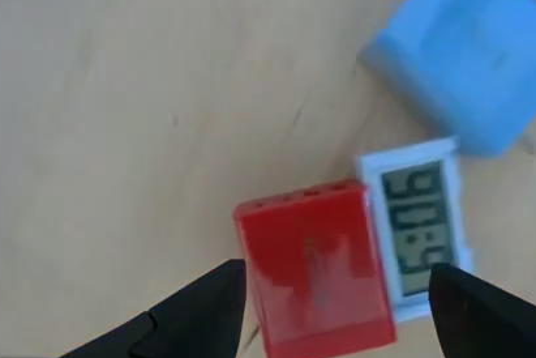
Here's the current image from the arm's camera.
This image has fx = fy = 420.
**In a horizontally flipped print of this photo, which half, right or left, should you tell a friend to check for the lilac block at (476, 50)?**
left

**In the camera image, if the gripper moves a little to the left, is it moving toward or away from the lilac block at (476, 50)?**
away from

